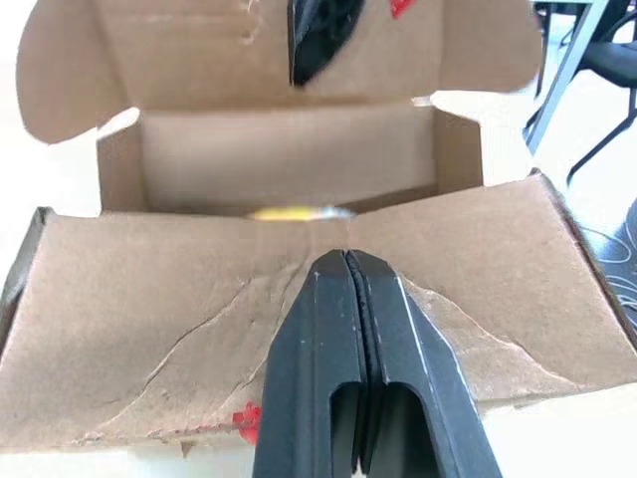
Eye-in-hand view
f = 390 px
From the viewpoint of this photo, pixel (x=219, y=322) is 97 millimetres away.
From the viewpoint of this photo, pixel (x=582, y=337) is 91 millimetres away.
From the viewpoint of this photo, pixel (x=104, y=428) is 80 millimetres away.
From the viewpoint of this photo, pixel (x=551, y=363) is 88 millimetres away.
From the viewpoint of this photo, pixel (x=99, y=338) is 93 millimetres away.
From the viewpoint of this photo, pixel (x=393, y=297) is 72 millimetres away.
